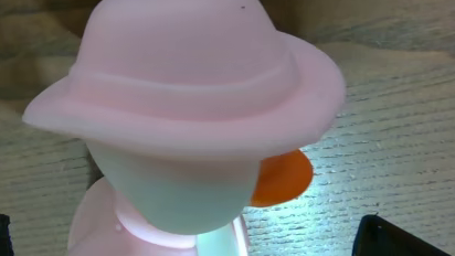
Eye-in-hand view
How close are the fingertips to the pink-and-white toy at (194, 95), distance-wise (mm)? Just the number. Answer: 47
